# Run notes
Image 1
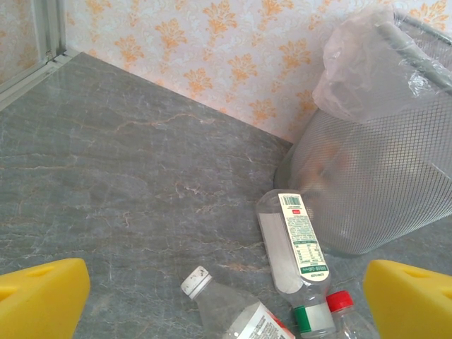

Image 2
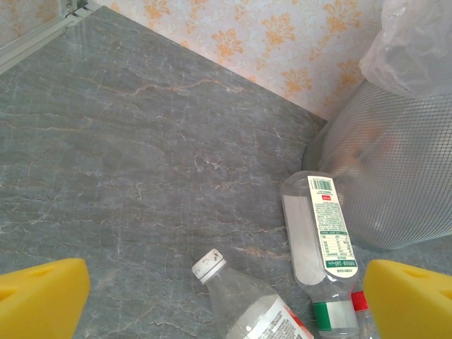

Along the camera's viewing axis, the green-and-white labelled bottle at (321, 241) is 0.300 meters out.
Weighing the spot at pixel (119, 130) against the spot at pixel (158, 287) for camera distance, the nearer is the spot at pixel (158, 287).
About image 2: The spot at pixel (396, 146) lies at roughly 0.288 meters from the camera.
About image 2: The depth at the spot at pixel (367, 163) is 0.322 meters.
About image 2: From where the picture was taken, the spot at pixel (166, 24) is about 0.501 meters away.
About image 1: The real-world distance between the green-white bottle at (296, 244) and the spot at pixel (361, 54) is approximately 0.225 meters.
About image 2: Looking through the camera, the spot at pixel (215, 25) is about 0.476 meters away.
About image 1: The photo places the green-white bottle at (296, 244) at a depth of 0.343 meters.
